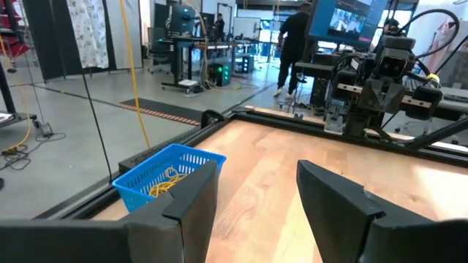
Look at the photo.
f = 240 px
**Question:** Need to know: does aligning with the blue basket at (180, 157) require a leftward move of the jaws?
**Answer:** yes

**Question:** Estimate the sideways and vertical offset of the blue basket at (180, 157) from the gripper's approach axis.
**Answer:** Move the gripper 11.4 cm left and 13.7 cm down.

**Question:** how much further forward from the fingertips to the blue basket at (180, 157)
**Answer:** That'd be 30.5 cm.

